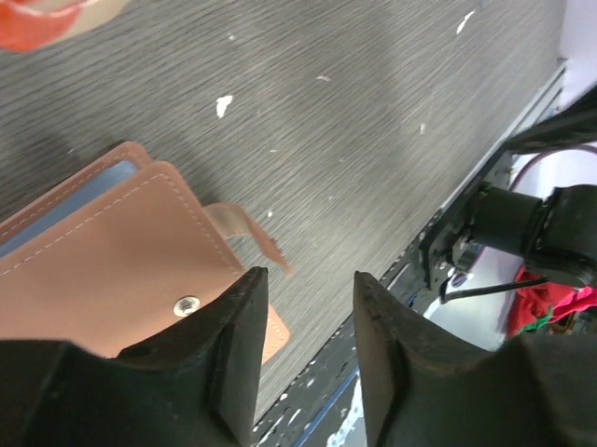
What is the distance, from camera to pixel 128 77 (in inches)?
5.59

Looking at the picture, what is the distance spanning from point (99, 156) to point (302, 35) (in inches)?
4.33

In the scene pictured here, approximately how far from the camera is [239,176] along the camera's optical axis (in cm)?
19.1

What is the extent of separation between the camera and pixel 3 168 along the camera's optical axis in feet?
0.407

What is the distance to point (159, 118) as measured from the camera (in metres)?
0.155

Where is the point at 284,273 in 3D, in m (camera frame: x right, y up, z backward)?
(-0.008, -0.029, -0.236)

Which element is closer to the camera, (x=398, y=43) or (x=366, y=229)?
(x=398, y=43)

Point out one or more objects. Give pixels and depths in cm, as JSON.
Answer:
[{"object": "card holder", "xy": [106, 270], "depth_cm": 12.5}]

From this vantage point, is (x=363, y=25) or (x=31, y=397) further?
(x=363, y=25)

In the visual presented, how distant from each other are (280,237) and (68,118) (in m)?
0.120

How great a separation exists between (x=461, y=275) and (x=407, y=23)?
31.2 cm

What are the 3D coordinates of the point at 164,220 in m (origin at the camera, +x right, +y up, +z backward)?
(-0.041, 0.001, -0.126)

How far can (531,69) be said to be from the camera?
1.486 ft

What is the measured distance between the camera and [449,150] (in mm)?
354

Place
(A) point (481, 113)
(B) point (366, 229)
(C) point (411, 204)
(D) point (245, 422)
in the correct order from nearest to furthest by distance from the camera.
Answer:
(D) point (245, 422), (B) point (366, 229), (C) point (411, 204), (A) point (481, 113)

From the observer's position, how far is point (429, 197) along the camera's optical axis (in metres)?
0.353

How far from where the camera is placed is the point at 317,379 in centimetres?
30.1

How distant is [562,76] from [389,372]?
0.653 metres
